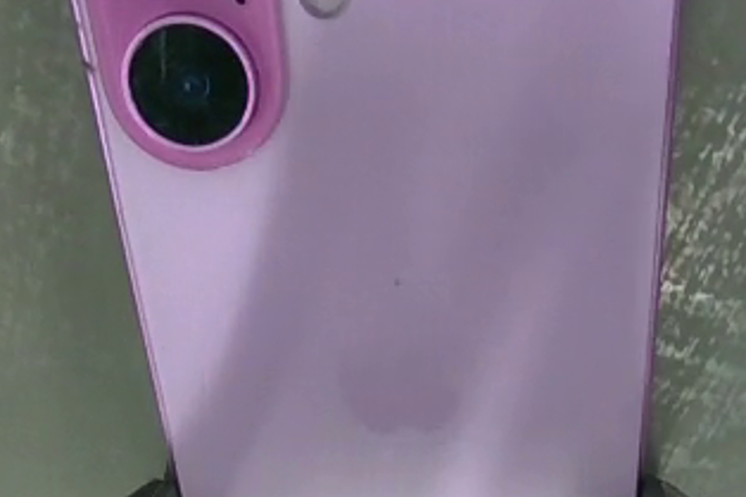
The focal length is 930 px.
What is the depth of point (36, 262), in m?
0.130
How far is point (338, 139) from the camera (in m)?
0.114
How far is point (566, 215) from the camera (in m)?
0.120
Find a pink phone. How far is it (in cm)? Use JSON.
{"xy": [376, 34], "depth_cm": 10.8}
